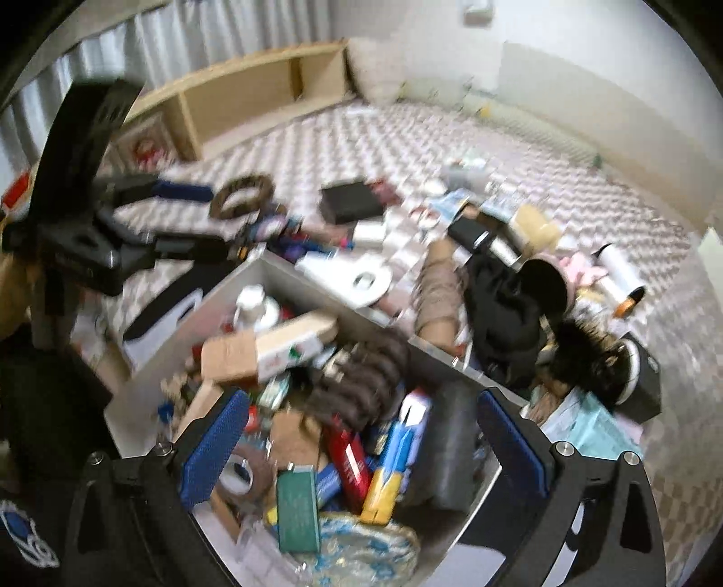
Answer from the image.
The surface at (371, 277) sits 370 mm from the camera.
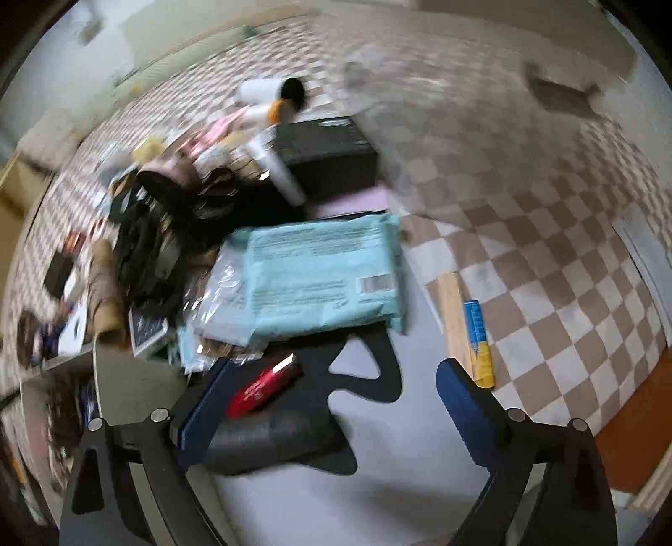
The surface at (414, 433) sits 167 mm from the camera.
